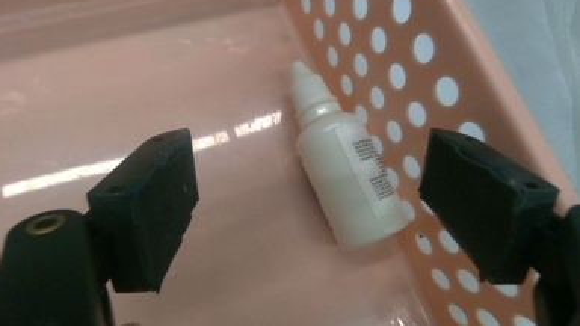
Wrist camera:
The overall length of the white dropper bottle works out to 83mm.
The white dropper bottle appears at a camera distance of 125mm.
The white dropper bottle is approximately 29mm in width.
